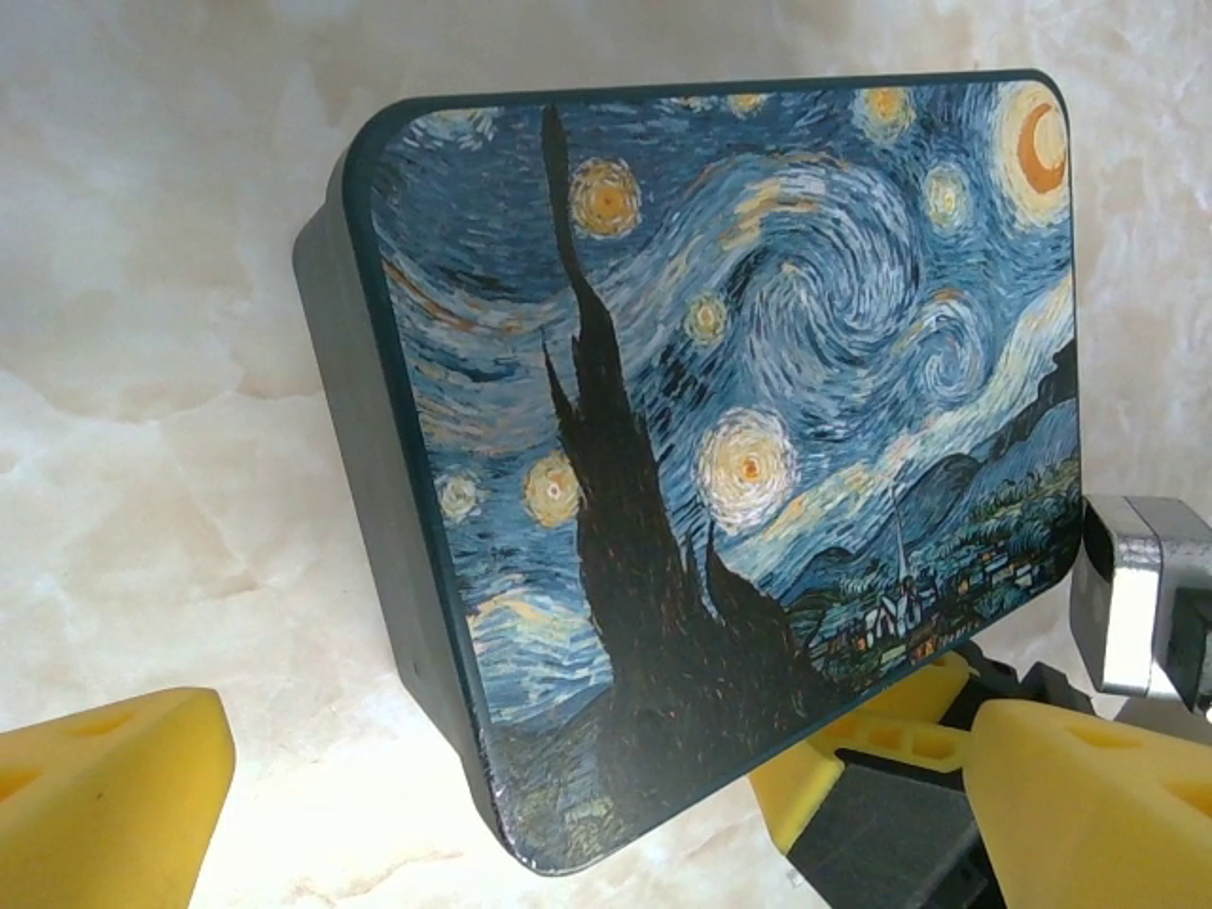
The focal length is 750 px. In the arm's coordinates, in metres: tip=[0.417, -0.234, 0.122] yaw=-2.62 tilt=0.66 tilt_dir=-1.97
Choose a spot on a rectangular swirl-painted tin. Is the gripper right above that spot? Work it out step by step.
Rectangular swirl-painted tin: at (701, 370)
Going straight down, the gripper lands at: (501, 663)
Offset right in the picture ≈ 0.038 m
Offset up in the picture ≈ 0.048 m
Picture right, in the arm's axes = (cos(yaw), sin(yaw)) = (cos(-2.62), sin(-2.62)) = (-0.867, -0.498)
Picture up, in the arm's axes = (-sin(yaw), cos(yaw)) = (0.498, -0.867)
Move = offset right × picture right + offset up × picture up = 0.038 × (-0.867, -0.498) + 0.048 × (0.498, -0.867) = (-0.009, -0.061) m
New position = tip + move = (0.417, -0.234) + (-0.009, -0.061) = (0.408, -0.295) m
Distance to move = √((-0.009)² + (-0.061)²) = 0.062 m
Lined up (within 0.02 m)? 0.062 ≥ 0.02, so no
